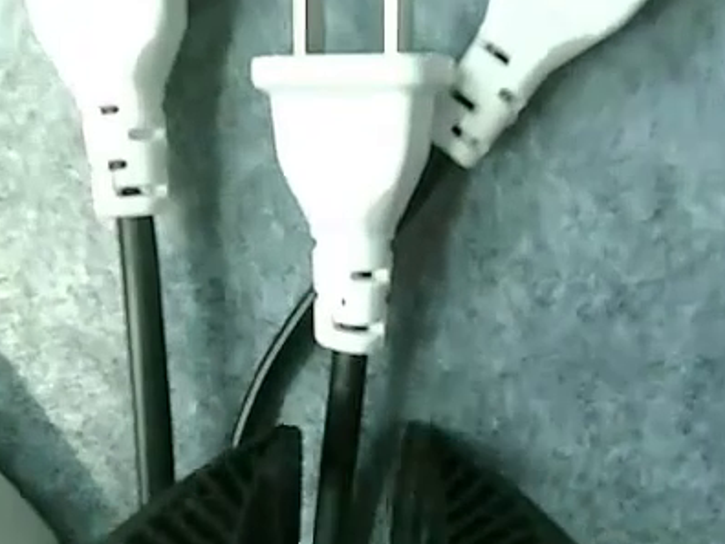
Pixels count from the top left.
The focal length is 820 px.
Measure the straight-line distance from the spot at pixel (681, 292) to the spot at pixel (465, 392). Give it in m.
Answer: 0.036
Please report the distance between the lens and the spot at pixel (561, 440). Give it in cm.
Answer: 13.0
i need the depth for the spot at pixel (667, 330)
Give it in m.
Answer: 0.125
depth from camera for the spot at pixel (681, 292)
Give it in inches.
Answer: 4.9
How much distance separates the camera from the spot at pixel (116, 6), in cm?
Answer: 11.9
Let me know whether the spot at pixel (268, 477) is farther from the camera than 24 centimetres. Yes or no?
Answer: No
